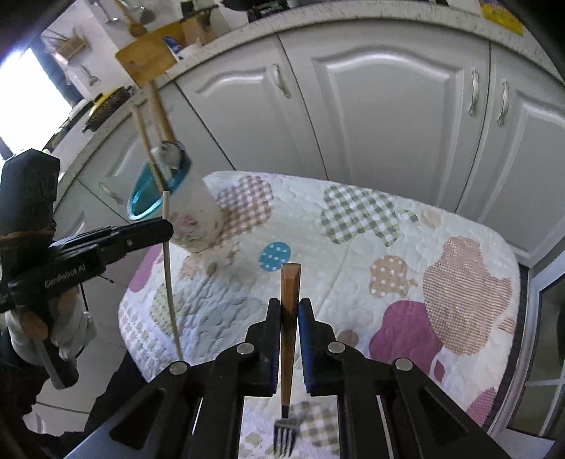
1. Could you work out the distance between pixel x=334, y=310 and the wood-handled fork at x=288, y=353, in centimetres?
about 10.6 cm
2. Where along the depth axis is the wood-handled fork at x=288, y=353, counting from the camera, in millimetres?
about 122 mm
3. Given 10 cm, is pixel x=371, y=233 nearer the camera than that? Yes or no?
no
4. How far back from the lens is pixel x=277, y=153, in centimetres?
about 70.7 cm
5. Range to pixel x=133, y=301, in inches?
about 13.1 in
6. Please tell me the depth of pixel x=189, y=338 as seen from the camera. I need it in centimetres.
about 25.5 cm
